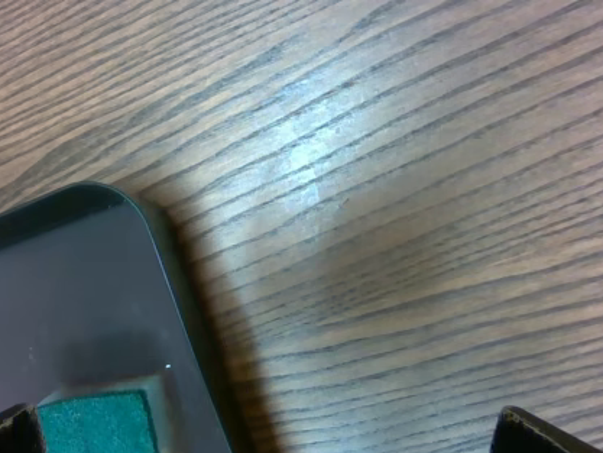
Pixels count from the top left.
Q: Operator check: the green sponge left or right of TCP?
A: Left
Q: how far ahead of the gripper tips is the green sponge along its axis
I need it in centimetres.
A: ~8.5 centimeters
